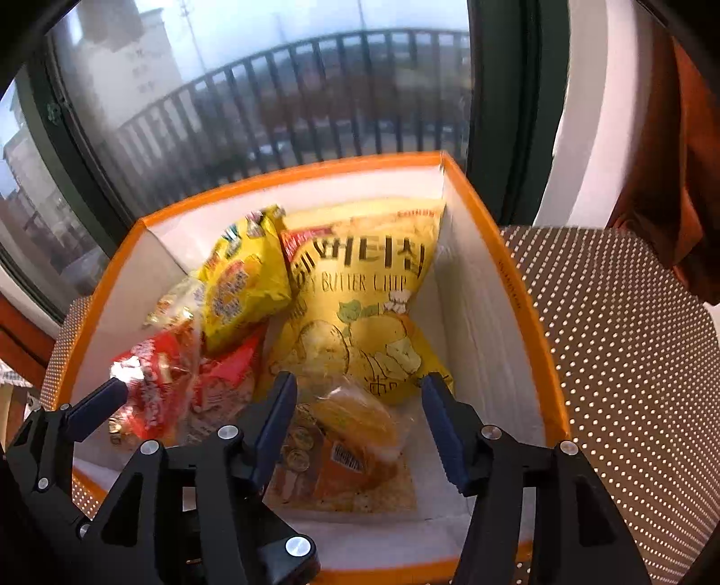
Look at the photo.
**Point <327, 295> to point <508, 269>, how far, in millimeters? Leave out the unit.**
99

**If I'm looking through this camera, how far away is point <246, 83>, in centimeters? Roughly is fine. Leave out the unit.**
28

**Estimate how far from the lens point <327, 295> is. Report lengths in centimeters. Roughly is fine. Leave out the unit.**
16

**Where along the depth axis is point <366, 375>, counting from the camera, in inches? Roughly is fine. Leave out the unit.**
6

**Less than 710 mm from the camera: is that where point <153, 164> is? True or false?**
True

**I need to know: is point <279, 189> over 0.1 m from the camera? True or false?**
True

